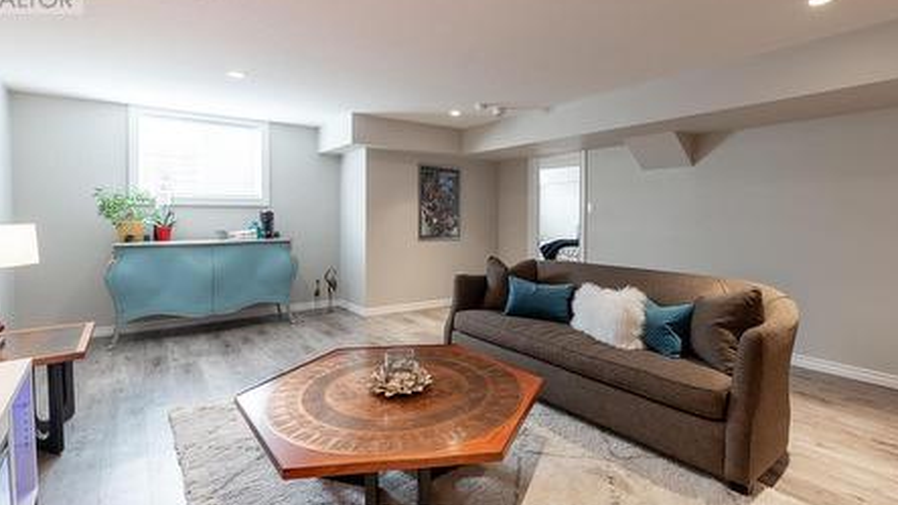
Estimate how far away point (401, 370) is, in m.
2.094
